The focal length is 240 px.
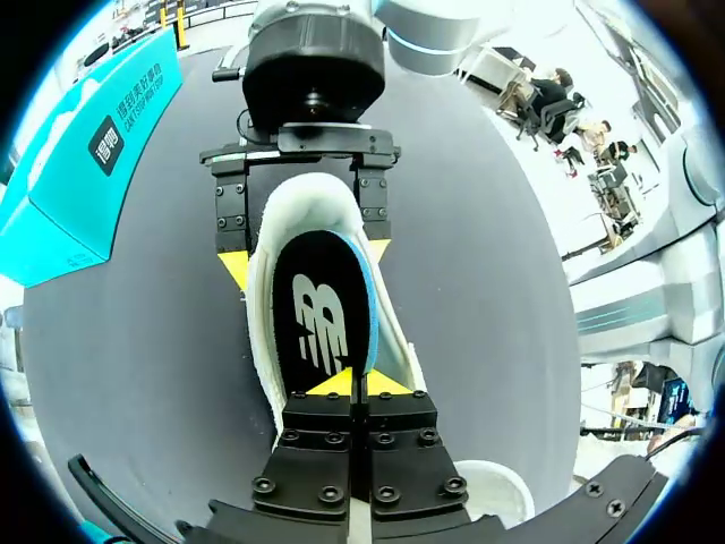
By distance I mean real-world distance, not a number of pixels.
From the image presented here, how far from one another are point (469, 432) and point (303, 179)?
0.890 ft

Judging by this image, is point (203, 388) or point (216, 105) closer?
point (203, 388)

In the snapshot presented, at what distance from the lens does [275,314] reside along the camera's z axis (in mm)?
117

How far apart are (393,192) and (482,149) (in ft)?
0.787

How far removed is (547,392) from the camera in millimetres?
241

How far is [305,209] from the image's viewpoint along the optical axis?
10.4 cm

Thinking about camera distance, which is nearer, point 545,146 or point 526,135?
point 526,135

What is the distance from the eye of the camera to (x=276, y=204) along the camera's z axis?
0.098m

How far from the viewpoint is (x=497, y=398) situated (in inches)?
8.57

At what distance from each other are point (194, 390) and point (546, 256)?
495 mm

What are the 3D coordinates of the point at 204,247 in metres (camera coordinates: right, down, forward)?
(-0.143, -0.028, 0.185)

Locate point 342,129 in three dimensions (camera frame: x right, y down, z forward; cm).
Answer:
(-1.1, -9.3, 13.0)

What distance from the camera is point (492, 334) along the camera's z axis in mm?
237

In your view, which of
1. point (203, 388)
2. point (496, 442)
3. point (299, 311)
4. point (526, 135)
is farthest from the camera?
point (526, 135)

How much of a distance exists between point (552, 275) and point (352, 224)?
37.1cm

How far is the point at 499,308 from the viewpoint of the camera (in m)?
0.250

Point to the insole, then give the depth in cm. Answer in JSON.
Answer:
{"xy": [317, 312], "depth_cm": 11.5}

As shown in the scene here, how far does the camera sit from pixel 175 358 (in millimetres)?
152
